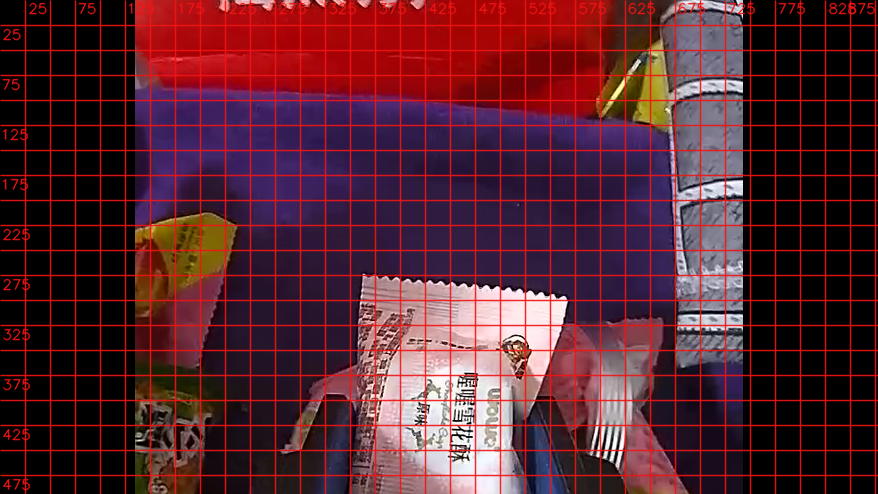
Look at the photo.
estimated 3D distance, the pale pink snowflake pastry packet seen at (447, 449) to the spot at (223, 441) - 0.125 m
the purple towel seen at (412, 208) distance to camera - 0.226 m
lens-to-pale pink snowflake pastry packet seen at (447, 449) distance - 0.100 m
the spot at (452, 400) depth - 0.106 m
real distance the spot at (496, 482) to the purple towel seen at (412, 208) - 0.144 m
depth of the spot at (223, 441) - 0.186 m
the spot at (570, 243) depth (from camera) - 0.206 m
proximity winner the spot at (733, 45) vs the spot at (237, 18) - the spot at (733, 45)
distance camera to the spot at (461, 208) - 0.221 m
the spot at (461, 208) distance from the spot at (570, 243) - 0.046 m
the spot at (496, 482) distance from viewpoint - 0.096 m
